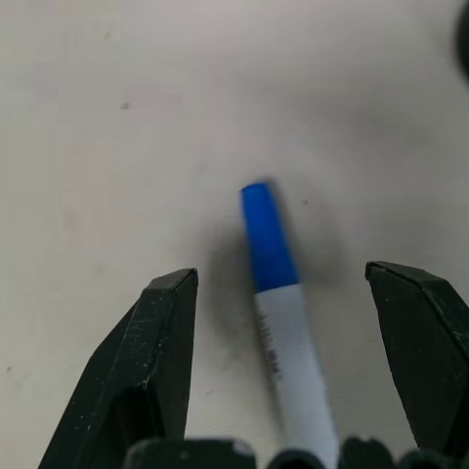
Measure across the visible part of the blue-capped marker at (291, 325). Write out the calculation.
True span: about 1.3 cm
Opposite edges: (261, 333), (308, 322)
Span in the image = sqrt((308 - 261)^2 + (333 - 322)^2) = 48 px
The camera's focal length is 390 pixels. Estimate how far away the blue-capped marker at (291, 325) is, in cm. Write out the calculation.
Distance from the camera = focal length * true span / span in the image = 390 * 1.3 / 48 = 10.6 cm
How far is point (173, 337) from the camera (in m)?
0.074
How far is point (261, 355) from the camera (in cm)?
11.9
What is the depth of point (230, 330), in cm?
12.1
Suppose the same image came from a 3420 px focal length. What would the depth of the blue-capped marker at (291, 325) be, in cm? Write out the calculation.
Distance from the camera = focal length * true span / span in the image = 3420 * 1.3 / 48 = 92.6 cm
